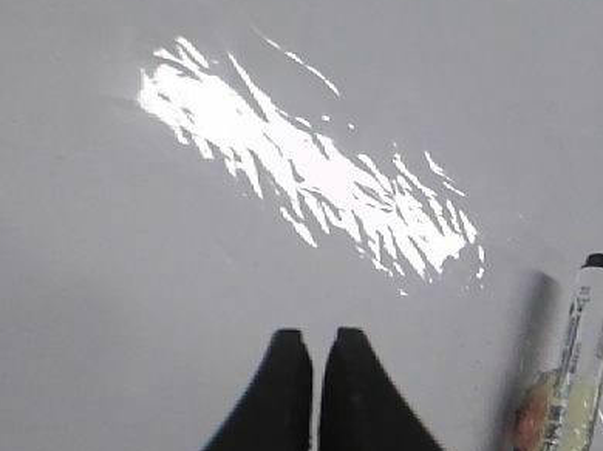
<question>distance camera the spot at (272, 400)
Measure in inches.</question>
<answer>3.6 in</answer>
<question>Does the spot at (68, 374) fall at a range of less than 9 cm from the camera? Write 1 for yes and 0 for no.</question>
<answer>0</answer>
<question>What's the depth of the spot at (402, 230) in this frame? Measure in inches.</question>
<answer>11.2 in</answer>
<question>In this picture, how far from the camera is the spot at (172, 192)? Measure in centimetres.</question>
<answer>24.6 cm</answer>
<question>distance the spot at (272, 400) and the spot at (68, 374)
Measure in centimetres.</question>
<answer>14.8 cm</answer>
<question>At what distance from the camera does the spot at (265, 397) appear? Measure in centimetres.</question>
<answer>9.2 cm</answer>
